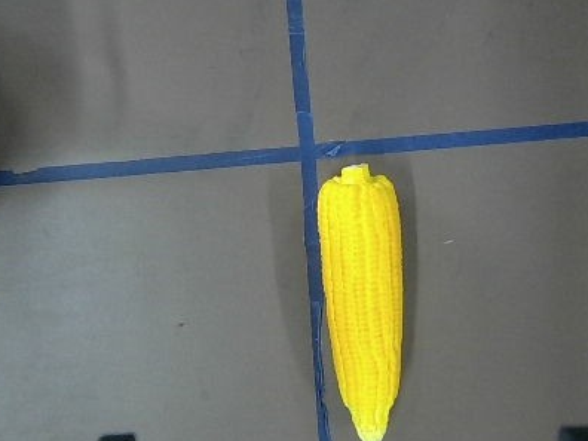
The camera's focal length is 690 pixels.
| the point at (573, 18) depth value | 43.7 centimeters |
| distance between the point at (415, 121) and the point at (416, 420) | 20.8 centimeters |
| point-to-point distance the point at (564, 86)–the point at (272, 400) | 28.5 centimeters |
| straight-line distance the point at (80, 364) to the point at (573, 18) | 39.4 centimeters |
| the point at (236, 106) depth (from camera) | 43.8 centimeters |
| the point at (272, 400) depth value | 47.7 centimeters |
